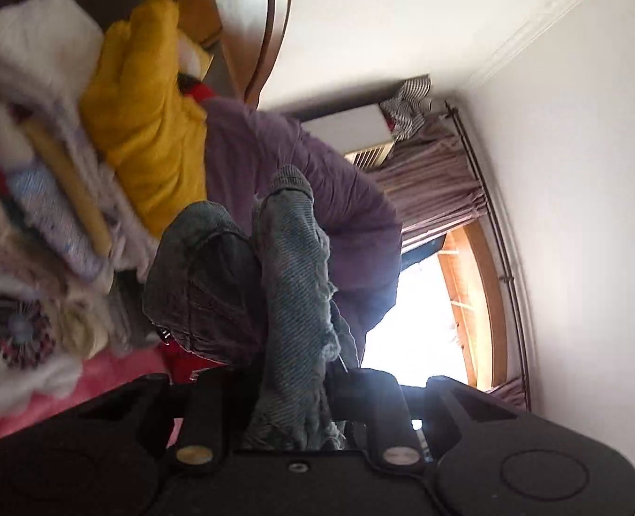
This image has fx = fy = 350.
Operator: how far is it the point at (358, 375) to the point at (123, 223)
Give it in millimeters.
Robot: My estimate is 278 millimeters.
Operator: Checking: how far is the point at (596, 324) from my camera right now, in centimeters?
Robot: Depth: 169.2 centimeters.
